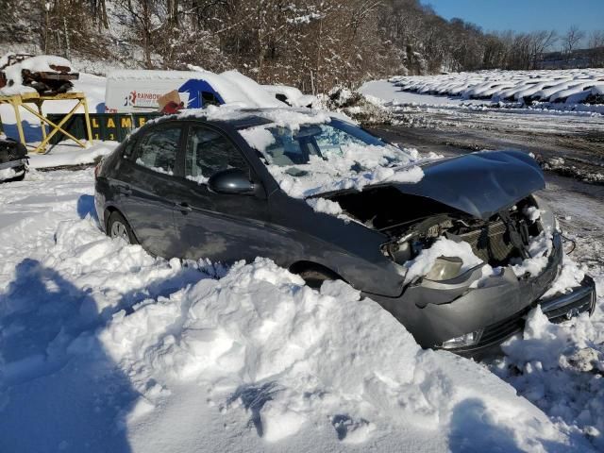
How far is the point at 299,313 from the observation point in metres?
2.70

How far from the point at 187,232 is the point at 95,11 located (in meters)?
41.4

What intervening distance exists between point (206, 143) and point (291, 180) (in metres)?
1.00

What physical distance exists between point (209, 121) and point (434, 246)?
2225 millimetres

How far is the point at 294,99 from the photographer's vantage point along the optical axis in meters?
18.9

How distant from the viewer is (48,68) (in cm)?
1238

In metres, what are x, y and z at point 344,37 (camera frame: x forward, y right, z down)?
(33.19, 3.22, -14.19)

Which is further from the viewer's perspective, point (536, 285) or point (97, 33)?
point (97, 33)

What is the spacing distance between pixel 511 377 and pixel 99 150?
503 inches

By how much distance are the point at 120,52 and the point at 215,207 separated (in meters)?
37.4

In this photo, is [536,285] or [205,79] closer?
[536,285]

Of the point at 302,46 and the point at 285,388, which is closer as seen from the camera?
the point at 285,388

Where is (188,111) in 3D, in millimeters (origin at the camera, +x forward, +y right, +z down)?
(4355, -1119, -1129)

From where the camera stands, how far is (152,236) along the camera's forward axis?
4340 mm

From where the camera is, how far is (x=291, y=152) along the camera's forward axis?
3.67 metres

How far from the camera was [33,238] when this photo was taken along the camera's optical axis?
558 centimetres

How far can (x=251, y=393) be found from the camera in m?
2.40

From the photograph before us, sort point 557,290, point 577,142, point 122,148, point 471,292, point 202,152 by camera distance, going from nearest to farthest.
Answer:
point 471,292, point 557,290, point 202,152, point 122,148, point 577,142

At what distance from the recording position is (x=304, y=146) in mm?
3791

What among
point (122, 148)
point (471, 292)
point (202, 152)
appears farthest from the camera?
point (122, 148)

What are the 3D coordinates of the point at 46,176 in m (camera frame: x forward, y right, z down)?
(9.96, -5.75, -1.14)

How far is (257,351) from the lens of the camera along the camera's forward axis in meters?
2.60

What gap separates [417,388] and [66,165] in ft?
38.2
